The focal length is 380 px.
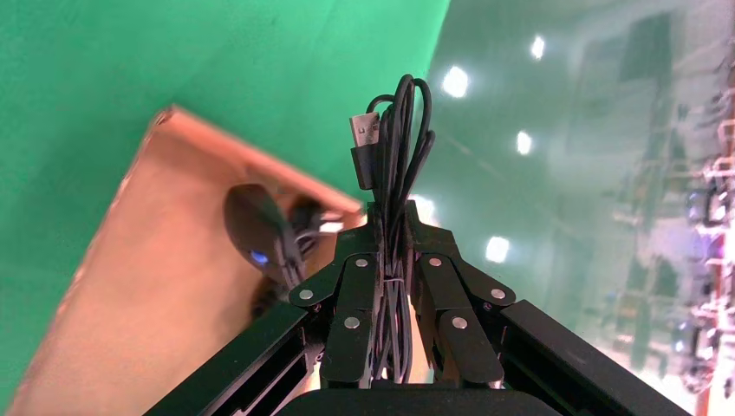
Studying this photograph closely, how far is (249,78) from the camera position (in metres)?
0.32

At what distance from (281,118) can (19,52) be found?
0.574 ft

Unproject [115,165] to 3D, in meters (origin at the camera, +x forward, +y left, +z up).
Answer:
(0.261, 0.177, 0.032)

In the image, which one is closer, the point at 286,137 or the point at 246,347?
the point at 246,347

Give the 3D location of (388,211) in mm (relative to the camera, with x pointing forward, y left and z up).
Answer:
(142, -7, 0)

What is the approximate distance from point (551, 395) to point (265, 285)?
0.28 m

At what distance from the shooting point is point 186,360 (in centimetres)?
29.2

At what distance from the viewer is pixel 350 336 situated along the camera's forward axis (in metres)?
0.08

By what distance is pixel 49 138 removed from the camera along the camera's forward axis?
0.24 meters

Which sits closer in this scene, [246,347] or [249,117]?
[246,347]

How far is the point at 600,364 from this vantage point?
78 mm

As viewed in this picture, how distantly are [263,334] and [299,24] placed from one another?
13.12 inches

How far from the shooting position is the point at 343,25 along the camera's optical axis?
38.2 centimetres

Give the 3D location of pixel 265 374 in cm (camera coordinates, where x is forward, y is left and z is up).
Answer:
(8.5, 2.4, -3.7)

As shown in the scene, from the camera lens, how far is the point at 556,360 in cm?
8.1

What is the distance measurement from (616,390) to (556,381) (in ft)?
0.04

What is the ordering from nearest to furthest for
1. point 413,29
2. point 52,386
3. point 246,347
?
point 246,347, point 52,386, point 413,29

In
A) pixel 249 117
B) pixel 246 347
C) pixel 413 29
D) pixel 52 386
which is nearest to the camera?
pixel 246 347

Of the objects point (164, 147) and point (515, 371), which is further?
point (164, 147)

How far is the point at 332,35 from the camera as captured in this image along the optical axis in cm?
37.3

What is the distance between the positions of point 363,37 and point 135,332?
0.34 meters

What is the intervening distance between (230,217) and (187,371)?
0.408ft

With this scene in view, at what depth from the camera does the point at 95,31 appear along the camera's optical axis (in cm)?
25.0
